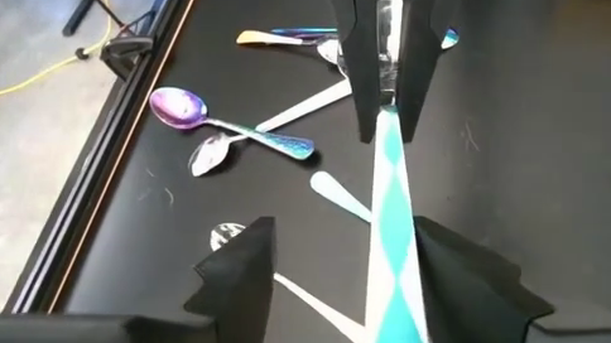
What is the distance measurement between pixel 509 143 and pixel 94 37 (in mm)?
2455

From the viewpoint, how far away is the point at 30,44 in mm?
2437

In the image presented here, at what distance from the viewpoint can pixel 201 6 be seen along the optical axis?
1.732ft

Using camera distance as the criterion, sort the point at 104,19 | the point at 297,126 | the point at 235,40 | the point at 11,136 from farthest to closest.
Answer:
the point at 104,19 → the point at 11,136 → the point at 235,40 → the point at 297,126

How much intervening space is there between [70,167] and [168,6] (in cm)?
149.9

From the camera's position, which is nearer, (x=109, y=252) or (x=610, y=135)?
(x=610, y=135)

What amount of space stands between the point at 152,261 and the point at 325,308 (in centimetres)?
16.5

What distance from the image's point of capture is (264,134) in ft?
1.215

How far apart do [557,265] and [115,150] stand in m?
0.415

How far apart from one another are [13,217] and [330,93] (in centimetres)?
188.4

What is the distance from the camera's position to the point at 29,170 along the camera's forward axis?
1.847 meters

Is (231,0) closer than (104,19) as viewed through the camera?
Yes

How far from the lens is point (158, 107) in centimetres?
41.2

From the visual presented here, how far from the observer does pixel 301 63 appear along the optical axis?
41.0 centimetres

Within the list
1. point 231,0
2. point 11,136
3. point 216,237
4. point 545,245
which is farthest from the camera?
point 11,136

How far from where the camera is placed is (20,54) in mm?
2419

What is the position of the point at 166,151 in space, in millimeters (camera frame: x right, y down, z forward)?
(-143, -20, 417)

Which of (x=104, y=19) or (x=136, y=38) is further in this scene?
(x=104, y=19)

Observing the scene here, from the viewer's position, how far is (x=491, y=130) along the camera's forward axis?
0.993 ft

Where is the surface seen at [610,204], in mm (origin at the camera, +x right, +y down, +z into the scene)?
(188, 21, 251)

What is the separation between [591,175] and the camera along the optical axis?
0.263 metres

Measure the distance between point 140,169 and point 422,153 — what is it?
27.9cm

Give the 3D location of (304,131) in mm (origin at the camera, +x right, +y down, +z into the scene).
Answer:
(-1, -36, 365)
